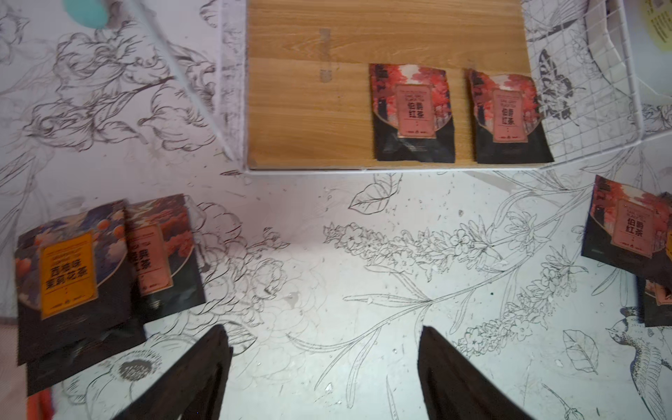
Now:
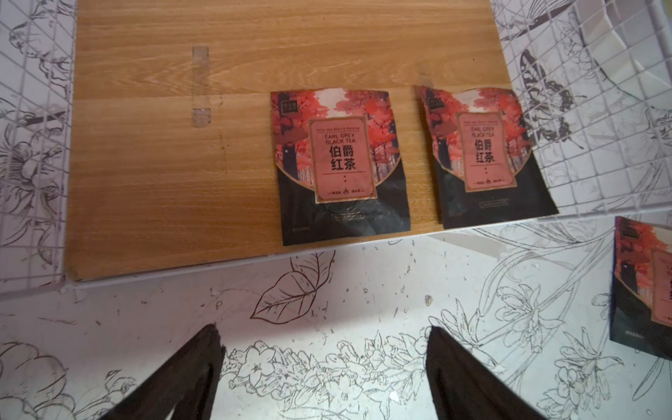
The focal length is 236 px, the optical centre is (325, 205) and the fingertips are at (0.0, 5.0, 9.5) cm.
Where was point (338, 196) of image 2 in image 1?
[412, 134]
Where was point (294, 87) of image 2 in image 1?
[384, 61]
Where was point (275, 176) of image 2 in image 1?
[371, 119]
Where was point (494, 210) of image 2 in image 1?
[510, 156]
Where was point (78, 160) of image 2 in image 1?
[252, 95]
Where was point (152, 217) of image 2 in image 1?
[298, 135]
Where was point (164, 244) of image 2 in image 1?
[305, 152]
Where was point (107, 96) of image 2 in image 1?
[269, 56]
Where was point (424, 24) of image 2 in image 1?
[473, 25]
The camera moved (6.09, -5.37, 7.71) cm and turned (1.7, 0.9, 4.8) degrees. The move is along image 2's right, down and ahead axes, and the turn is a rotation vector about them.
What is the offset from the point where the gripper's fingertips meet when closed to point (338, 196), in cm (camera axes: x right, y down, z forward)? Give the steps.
Match in image 1: (412, 134)
Lens distortion: small
Without the rotation = (412, 134) rotated by (-1.7, -0.9, -4.8) degrees = (401, 135)
Parallax in x = 401 - 338 = 63 px
Pixels from centre = 401 - 325 = 76 px
Depth = (focal length × move right - pixels from centre × move ahead) / parallax = (236 × 6.09 - 76 × 7.71) / 63 = (1437.24 - 585.96) / 63 = 851.28 / 63 = 13.5 cm
Right of the camera = (x - centre x) × depth / focal length = (338 - 325) × 13.5 / 236 = 0.7 cm
Down from the camera = (y - centre y) × depth / focal length = (196 - 205) × 13.5 / 236 = -0.5 cm
From the fingertips = (right, down, depth) - fingertips = (0.7, -0.5, 13.5) - (0.0, 5.0, 9.5) = (0.7, -5.5, 4.0) cm
If I closed now, would that point be between the fingertips? no
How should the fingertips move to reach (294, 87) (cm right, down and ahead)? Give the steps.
Match in image 1: (384, 61)
Lens distortion: small
Without the rotation = (384, 61) rotated by (-1.7, -0.9, -4.8) degrees = (367, 67)
Parallax in x = 367 - 294 = 73 px
Pixels from centre = 367 - 325 = 42 px
Depth = (focal length × move right - pixels from centre × move ahead) / parallax = (236 × 6.09 - 42 × 7.71) / 73 = (1437.24 - 323.82) / 73 = 1113.42 / 73 = 15.3 cm
Right of the camera ≈ -2.0 cm
Down from the camera ≈ -7.2 cm
From the fingertips = (right, down, depth) - fingertips = (-2.0, -7.2, 15.3) - (0.0, 5.0, 9.5) = (-2.0, -12.2, 5.8) cm
If I closed now, would that point be between the fingertips? no
